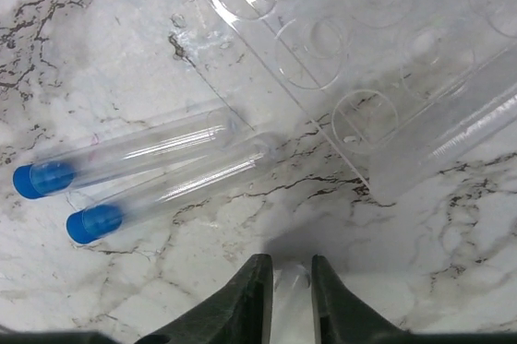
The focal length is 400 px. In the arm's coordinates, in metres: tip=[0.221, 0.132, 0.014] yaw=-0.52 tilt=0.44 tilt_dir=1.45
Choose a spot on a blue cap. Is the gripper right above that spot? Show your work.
Blue cap: at (97, 220)
Going straight down, the gripper lands at: (292, 259)
Offset right in the picture ≈ -0.069 m
Offset up in the picture ≈ 0.017 m
Picture right, in the arm's axes = (cos(yaw), sin(yaw)) = (cos(-0.52), sin(-0.52)) = (0.868, -0.497)
Picture up, in the arm's axes = (-sin(yaw), cos(yaw)) = (0.497, 0.868)
Move = offset right × picture right + offset up × picture up = -0.069 × (0.868, -0.497) + 0.017 × (0.497, 0.868) = (-0.051, 0.049) m
New position = tip + move = (0.221, 0.132) + (-0.051, 0.049) = (0.170, 0.181) m
Length of the move = √((-0.051)² + 0.049²) = 0.071 m
Lined up (within 0.02 m)? 0.071 ≥ 0.02, so no
